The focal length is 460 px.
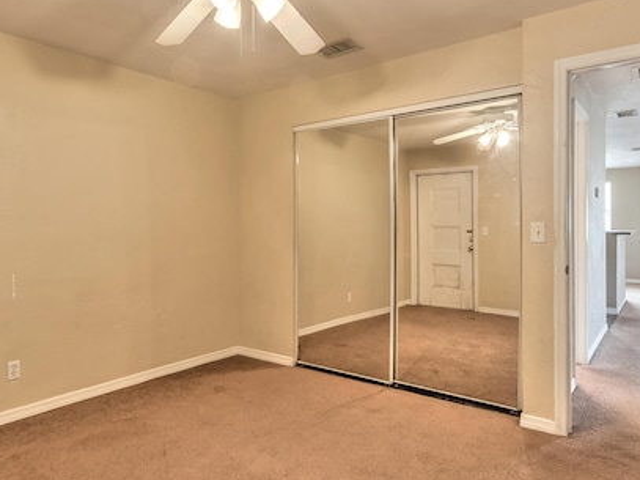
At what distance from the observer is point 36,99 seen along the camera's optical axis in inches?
117

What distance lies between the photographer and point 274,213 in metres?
4.25

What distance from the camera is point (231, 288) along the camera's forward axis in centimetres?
442

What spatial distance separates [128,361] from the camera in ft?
11.6

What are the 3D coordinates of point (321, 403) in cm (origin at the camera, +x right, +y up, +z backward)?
(1, -114, -324)

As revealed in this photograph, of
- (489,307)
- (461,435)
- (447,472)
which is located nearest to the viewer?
(447,472)

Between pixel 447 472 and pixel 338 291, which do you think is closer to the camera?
pixel 447 472

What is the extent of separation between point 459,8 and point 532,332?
1972 millimetres

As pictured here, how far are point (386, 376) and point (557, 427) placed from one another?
1.24m

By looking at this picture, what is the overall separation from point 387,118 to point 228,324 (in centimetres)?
239

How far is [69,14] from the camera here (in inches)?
102

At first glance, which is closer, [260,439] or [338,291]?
[260,439]

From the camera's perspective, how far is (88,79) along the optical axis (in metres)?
3.25

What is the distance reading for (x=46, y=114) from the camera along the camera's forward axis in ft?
9.95

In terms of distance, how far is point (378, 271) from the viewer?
3844 mm

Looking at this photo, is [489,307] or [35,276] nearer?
[35,276]

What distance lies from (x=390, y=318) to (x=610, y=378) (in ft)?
6.06

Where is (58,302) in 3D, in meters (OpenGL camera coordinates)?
(-1.81, -0.43, -3.13)

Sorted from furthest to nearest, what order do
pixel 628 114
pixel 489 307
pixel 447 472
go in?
pixel 628 114 → pixel 489 307 → pixel 447 472

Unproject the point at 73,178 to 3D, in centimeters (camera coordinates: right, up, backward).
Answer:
(-175, 44, -319)

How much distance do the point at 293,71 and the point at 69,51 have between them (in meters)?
1.63

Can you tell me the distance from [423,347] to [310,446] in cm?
155

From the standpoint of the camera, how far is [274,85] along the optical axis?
4048 millimetres
